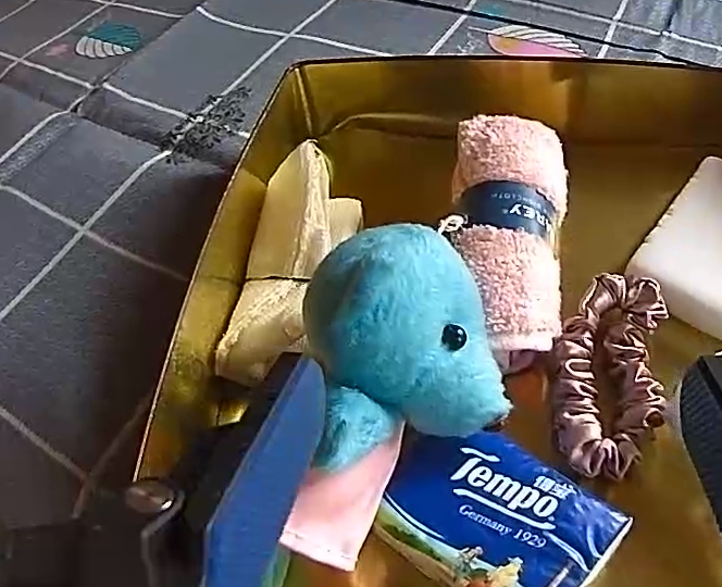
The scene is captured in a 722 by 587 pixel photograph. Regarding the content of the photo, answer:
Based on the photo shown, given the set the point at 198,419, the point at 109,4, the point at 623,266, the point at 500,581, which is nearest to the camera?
the point at 500,581

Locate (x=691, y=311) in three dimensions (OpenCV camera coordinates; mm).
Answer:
(134, 11, 252)

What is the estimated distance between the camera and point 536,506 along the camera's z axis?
20.1cm

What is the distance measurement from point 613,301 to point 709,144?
0.148 metres

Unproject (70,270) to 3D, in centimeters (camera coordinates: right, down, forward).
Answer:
(-15.2, -0.7, 32.5)

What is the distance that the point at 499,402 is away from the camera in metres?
0.205

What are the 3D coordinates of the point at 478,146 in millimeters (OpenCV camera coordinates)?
(52, -65, 288)

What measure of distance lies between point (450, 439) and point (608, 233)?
0.472 feet

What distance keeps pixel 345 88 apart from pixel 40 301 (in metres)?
0.198

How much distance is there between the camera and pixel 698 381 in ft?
0.331

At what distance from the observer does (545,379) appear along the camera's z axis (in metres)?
0.254

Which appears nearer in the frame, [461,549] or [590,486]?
[461,549]

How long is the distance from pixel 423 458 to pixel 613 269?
5.33 inches

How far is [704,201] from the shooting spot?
280 millimetres

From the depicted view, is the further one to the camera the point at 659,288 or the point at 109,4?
the point at 109,4

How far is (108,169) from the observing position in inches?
14.72

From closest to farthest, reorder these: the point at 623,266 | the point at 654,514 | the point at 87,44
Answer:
1. the point at 654,514
2. the point at 623,266
3. the point at 87,44

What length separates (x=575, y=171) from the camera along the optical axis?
33.2 centimetres

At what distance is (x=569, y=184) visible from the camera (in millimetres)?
326

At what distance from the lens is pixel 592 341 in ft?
0.834

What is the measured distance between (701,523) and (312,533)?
139mm

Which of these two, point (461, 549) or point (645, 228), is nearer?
point (461, 549)

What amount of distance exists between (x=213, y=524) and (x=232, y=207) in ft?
0.697
